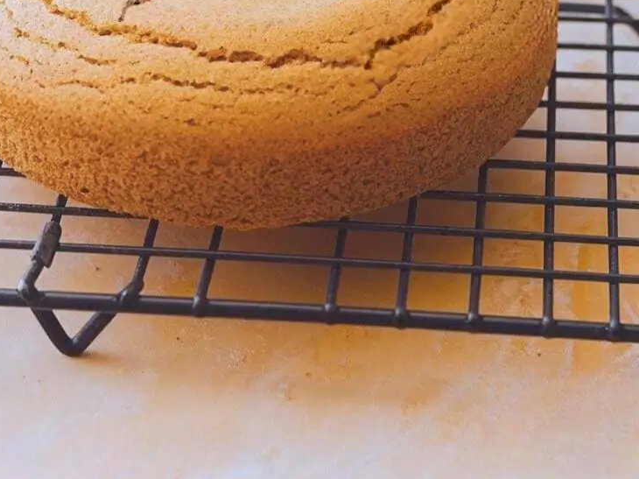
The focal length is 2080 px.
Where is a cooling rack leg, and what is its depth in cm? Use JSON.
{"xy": [34, 296], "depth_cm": 62.1}
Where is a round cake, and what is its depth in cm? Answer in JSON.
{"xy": [246, 25], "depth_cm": 66.1}
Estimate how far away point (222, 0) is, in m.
0.672
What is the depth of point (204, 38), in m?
0.659
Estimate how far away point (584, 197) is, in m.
0.694
